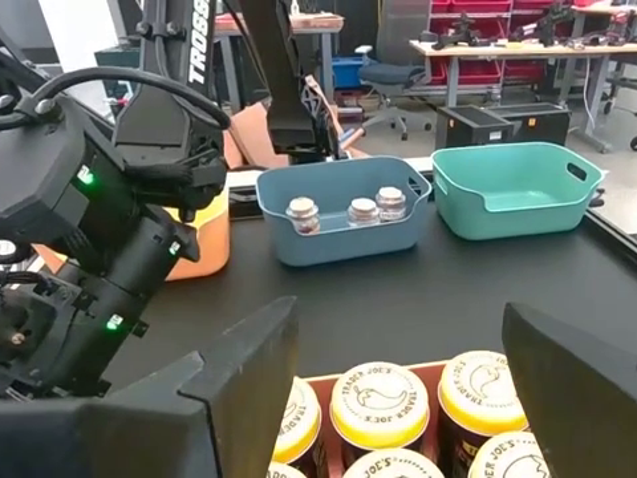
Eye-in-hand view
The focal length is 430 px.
Q1. Starting at the camera, which would the arm touch after the longer straight move, the small spice jar at (301, 211) or the tan-lidded jar at (378, 400)?
A1. the small spice jar

Q2. Should the photographer's focus distance for the small spice jar at (301, 211) be set nearer or farther compared with that for the tan-lidded jar at (378, 400)?
A2. farther

